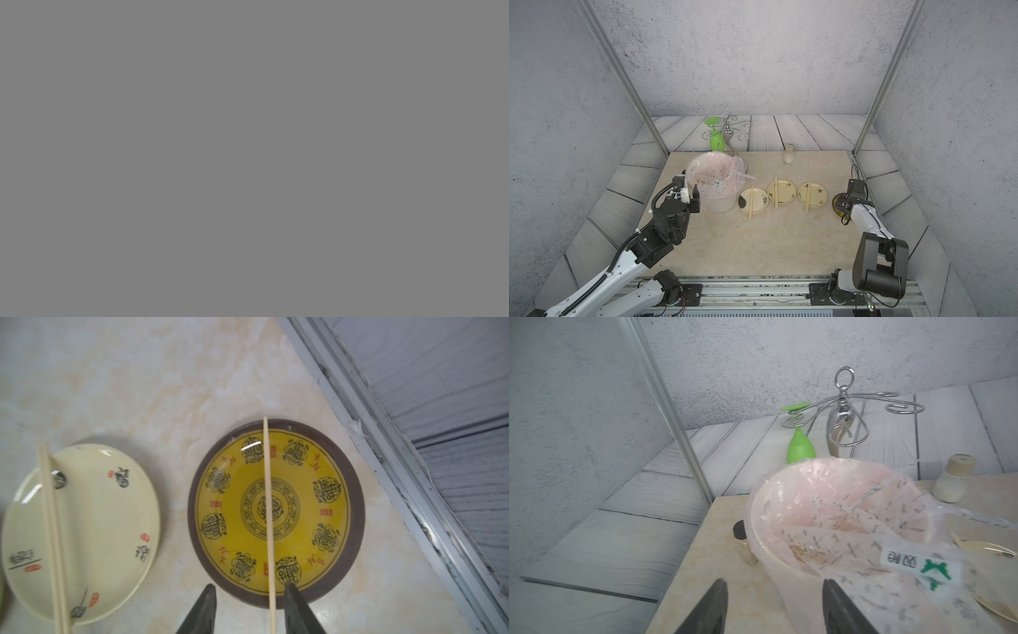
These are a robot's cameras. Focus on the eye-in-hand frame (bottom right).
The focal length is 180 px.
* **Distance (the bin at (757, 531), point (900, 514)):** 15.0 cm.
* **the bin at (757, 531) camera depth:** 19.4 cm.
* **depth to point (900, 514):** 18.4 cm.
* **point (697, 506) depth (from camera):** 63.5 cm.
